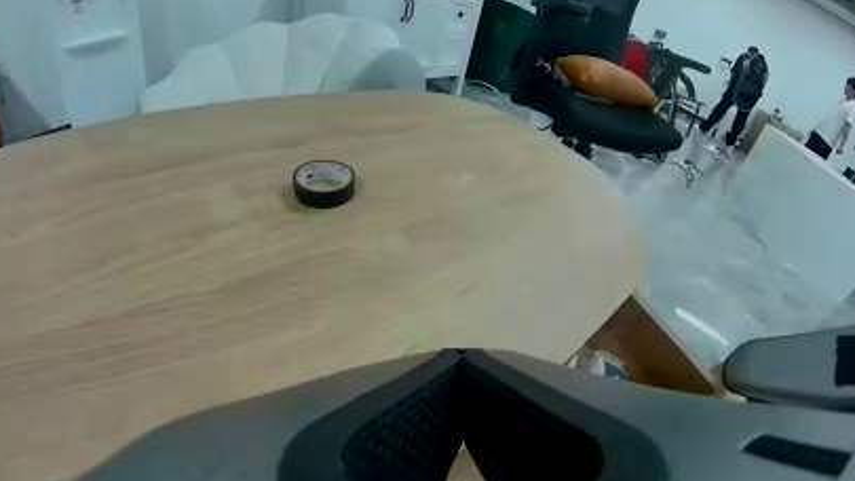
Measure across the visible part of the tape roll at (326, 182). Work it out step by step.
True size ≈ 5.3 cm
Edge pixels: (294, 184), (353, 184)
Size in pixels = 353 − 294 = 59 px
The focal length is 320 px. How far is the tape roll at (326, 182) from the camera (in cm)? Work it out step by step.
Distance from the camera = focal length × true size ÷ size in pixels = 320 × 5.3 ÷ 59 = 28.7 cm
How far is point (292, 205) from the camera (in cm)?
26.2
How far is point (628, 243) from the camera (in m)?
0.335
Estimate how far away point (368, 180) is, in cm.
31.8
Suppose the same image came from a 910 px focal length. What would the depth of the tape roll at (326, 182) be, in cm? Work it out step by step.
Distance from the camera = focal length × true size ÷ size in pixels = 910 × 5.3 ÷ 59 = 81.7 cm
